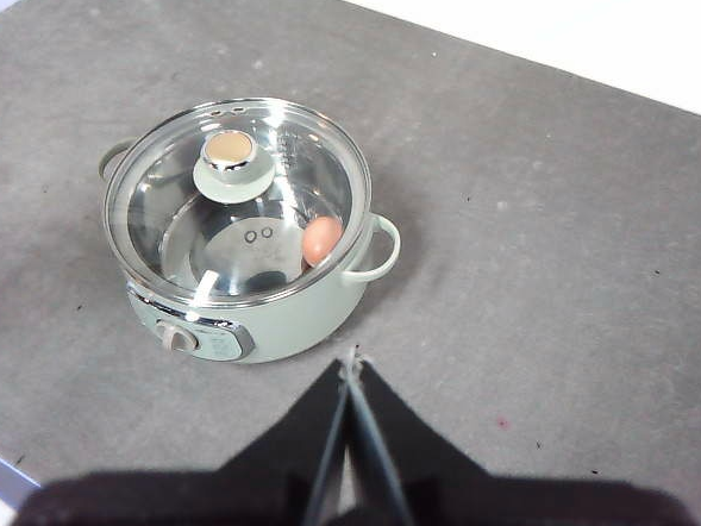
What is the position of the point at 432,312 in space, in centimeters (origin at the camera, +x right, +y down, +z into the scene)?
(8.8, 5.3, 57.3)

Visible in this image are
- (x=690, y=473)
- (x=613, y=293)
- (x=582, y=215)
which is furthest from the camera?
(x=582, y=215)

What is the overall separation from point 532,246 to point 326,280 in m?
0.29

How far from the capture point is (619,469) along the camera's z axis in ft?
1.60

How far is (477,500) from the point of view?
5.5 centimetres

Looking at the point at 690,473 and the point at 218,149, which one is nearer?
the point at 218,149

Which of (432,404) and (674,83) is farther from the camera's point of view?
(674,83)

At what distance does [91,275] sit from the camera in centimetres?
59.4

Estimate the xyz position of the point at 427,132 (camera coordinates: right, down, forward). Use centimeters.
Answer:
(10.2, -17.3, 71.0)

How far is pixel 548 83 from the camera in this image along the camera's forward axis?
0.76 metres

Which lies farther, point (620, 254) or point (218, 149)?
point (620, 254)

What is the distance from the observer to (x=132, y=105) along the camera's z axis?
28.89 inches

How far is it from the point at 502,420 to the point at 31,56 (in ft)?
2.64

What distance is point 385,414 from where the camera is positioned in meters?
0.10

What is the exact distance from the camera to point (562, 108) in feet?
2.40

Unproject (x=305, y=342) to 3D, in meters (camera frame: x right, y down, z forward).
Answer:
(-0.043, 0.075, 0.504)

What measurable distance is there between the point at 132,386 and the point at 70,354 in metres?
0.08

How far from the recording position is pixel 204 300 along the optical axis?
426mm

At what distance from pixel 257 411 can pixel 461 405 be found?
19.7 centimetres

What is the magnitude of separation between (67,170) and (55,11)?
34.6 cm

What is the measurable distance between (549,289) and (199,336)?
14.60 inches

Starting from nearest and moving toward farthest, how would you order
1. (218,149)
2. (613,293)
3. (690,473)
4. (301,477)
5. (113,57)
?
(301,477) → (218,149) → (690,473) → (613,293) → (113,57)

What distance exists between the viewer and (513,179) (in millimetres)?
668
